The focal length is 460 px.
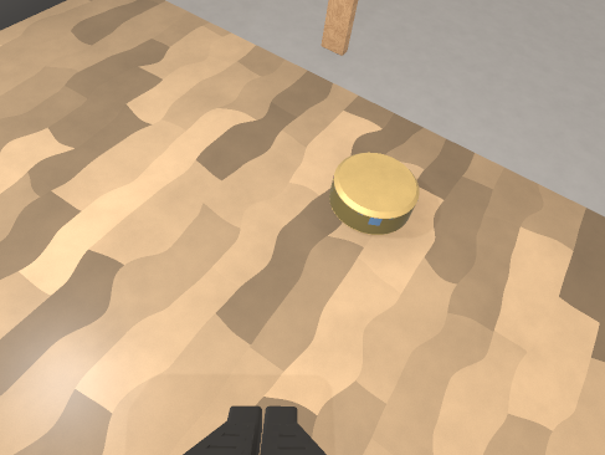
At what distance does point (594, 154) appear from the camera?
152.6 centimetres

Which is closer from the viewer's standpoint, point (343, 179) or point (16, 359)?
point (16, 359)

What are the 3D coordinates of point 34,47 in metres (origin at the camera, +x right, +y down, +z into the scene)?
(-0.329, -0.220, 0.559)

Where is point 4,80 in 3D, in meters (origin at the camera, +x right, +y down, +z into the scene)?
(-0.340, -0.168, 0.519)

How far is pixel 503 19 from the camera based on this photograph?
1.997 m

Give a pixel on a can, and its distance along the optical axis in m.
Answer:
[373, 193], 0.435 m

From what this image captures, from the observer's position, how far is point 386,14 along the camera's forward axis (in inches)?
75.14

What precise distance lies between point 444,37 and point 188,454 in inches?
79.49

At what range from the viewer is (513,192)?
50.8cm

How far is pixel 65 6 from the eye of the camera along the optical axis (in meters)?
0.617

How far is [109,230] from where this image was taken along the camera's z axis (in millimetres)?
418

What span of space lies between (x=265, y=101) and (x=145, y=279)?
0.266 m

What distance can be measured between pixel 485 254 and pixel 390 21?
5.503 ft

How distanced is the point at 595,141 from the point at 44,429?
1775 millimetres

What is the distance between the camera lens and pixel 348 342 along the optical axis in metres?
0.381

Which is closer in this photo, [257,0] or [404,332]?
[404,332]

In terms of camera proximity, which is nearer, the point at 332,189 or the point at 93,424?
the point at 93,424

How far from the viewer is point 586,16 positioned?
2.099m
